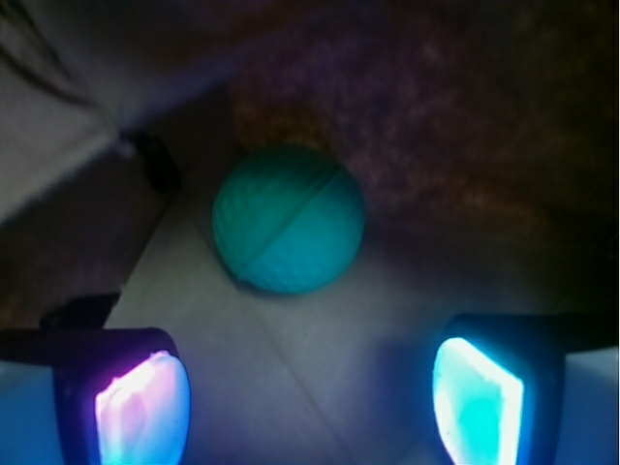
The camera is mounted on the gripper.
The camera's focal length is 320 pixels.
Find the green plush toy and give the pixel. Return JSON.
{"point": null}
